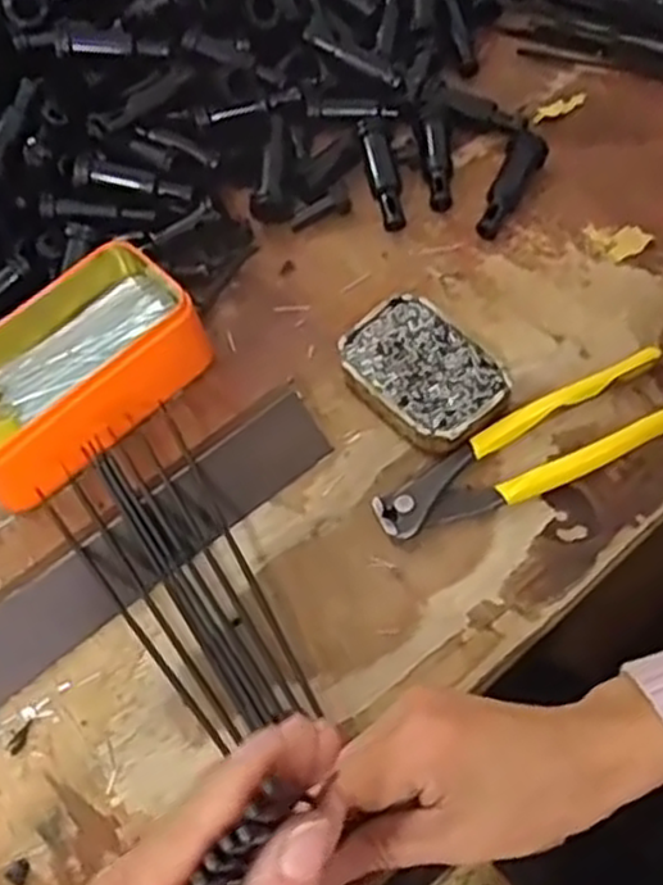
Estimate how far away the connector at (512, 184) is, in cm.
53.1
